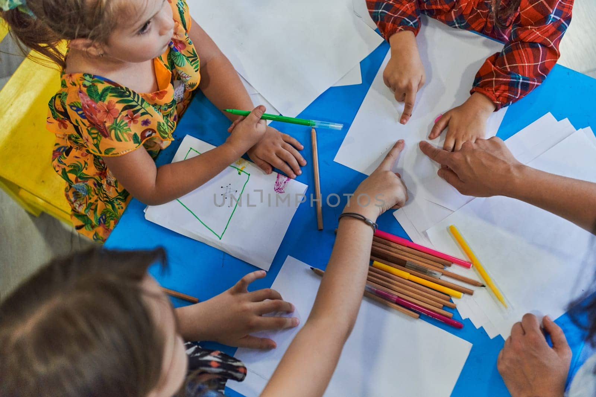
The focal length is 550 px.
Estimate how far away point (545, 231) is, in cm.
83.5
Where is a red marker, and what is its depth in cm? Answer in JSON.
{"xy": [413, 307], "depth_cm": 80.2}
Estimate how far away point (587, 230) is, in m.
0.817
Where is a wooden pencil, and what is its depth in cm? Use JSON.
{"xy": [424, 264], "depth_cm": 82.6}
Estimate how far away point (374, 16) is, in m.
0.955
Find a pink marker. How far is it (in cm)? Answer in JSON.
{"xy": [422, 248], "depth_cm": 83.3}
